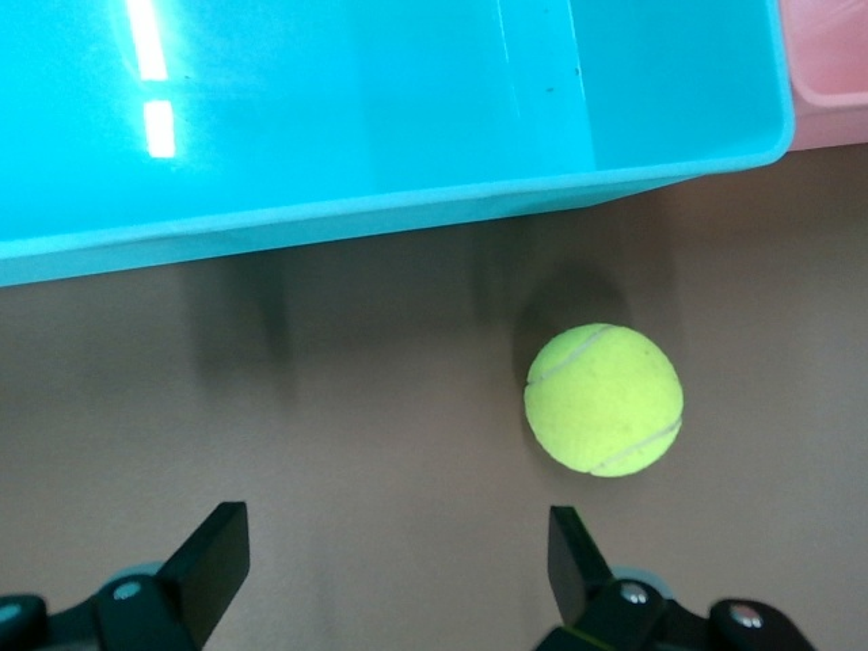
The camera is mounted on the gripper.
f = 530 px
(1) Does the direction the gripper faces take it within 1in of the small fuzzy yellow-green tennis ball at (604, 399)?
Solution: No
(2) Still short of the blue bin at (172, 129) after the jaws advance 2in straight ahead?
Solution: Yes
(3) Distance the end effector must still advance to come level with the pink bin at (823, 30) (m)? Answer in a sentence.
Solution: The axial distance from the jaws to the pink bin at (823, 30) is 0.169m.
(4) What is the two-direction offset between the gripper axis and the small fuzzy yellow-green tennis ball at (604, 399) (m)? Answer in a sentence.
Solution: It's 0.078m to the right and 0.025m up in the gripper's frame.
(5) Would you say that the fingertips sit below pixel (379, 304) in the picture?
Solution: Yes.
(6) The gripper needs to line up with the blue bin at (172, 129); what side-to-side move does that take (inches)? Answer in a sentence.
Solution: Compared with the fingertips, the blue bin at (172, 129) sits off to the side by 4.0in to the left.
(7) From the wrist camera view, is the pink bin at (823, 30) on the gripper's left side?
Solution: No
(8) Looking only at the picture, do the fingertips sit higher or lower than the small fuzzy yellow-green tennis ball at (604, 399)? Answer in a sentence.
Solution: The fingertips are lower in the picture.
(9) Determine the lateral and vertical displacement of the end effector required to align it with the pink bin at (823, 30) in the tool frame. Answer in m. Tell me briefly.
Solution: Move 0.241m to the right and 0.217m up.
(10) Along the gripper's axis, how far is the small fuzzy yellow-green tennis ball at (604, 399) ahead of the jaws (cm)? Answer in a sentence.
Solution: Ignoring sideways offset, the small fuzzy yellow-green tennis ball at (604, 399) is ahead of the fingertips along the gripper's pointing direction by 5.0cm.
